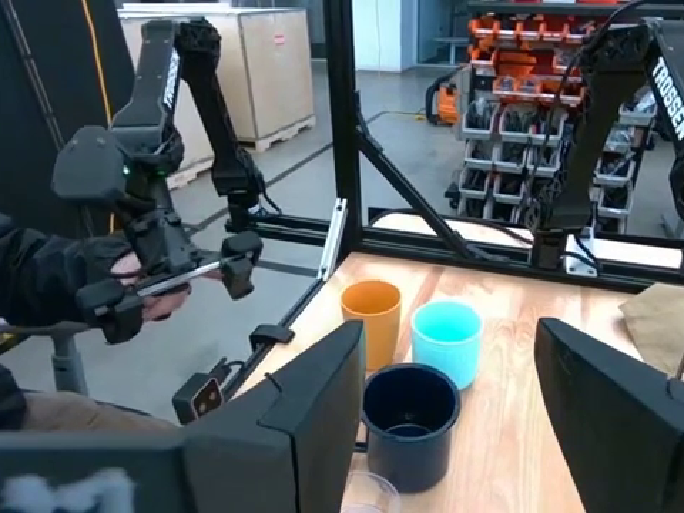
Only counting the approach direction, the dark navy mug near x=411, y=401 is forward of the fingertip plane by 12 in.
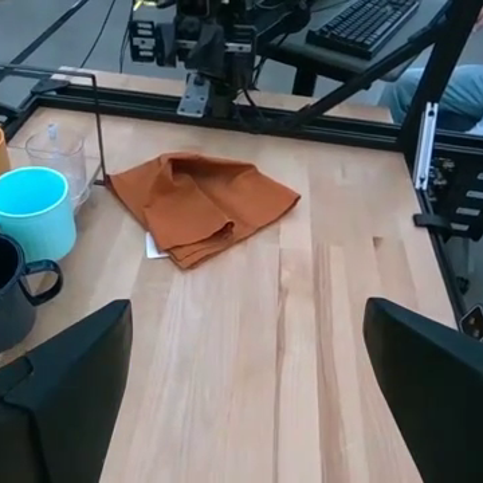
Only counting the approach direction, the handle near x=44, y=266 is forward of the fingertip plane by 12 in.
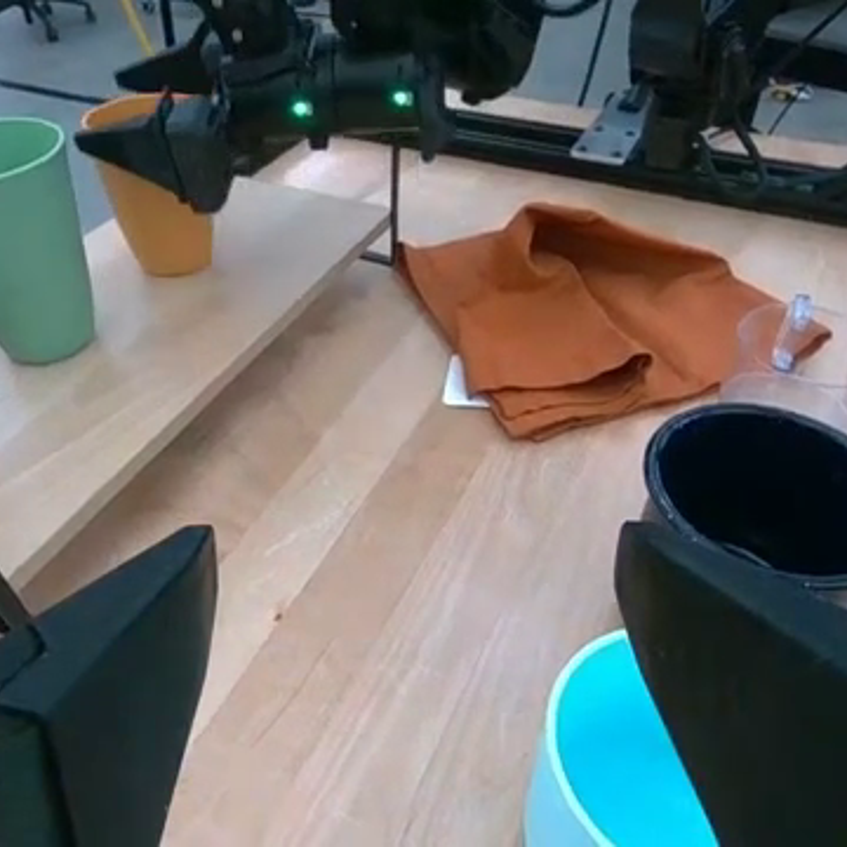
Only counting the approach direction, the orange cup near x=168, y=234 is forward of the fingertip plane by 17 in.
